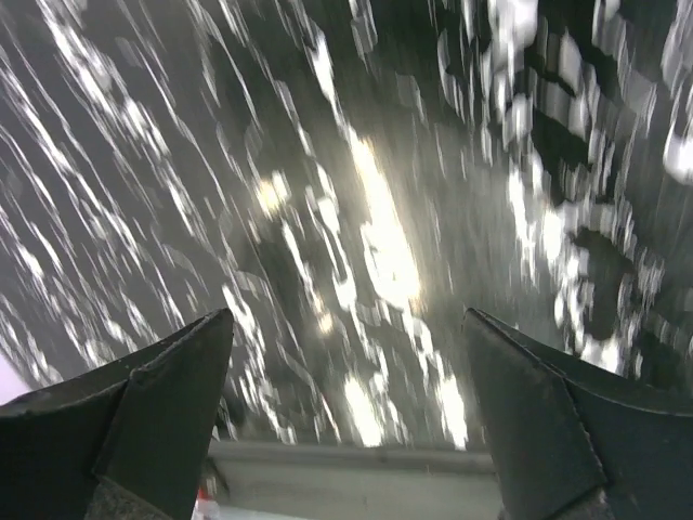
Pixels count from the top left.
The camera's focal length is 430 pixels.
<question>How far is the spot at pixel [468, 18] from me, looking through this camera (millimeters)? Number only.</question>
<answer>252</answer>
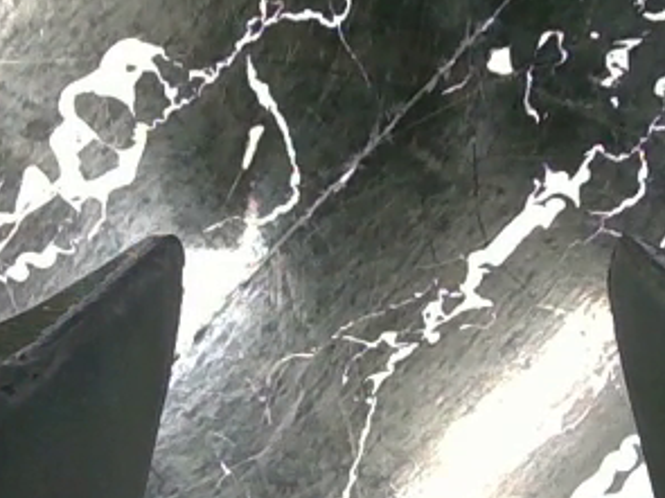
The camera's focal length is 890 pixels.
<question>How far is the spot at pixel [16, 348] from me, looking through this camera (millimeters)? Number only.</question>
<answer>101</answer>
